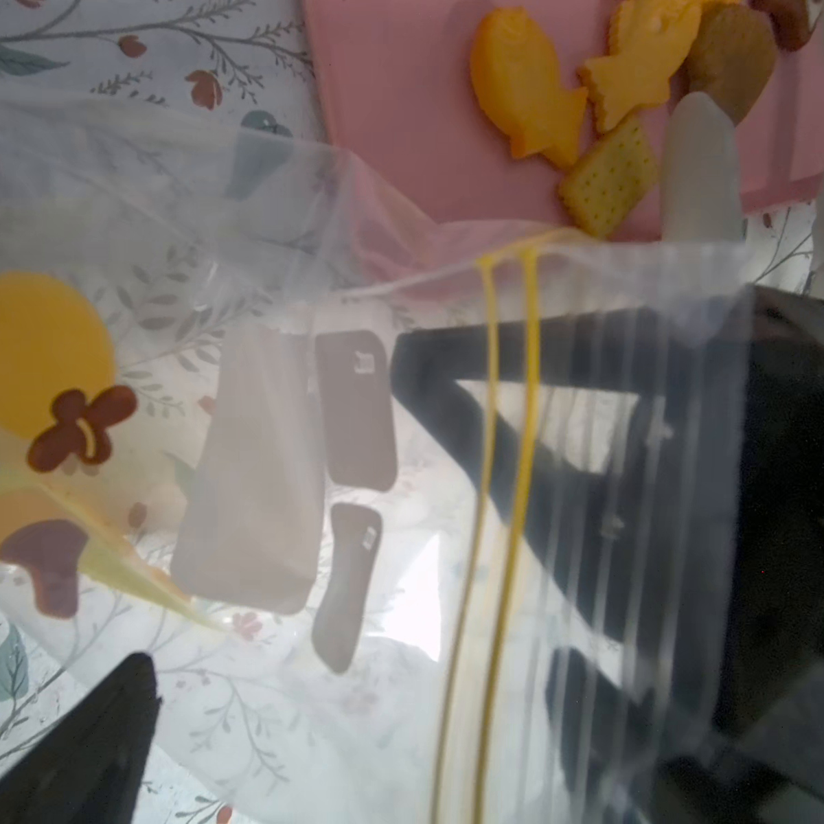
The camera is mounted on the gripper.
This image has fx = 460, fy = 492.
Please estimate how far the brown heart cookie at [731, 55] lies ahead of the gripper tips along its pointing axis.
18.2 cm

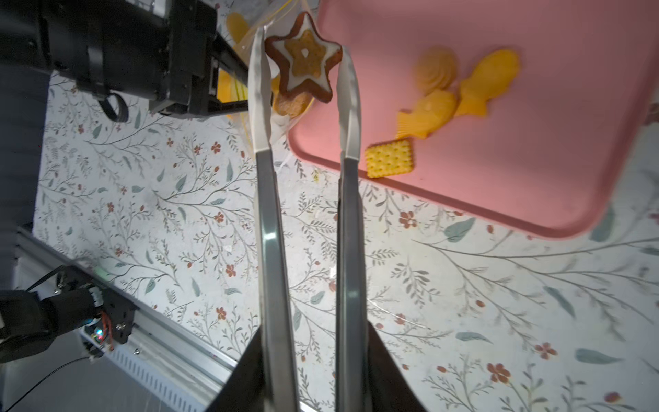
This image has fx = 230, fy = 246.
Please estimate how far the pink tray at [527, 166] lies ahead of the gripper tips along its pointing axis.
14.5 cm

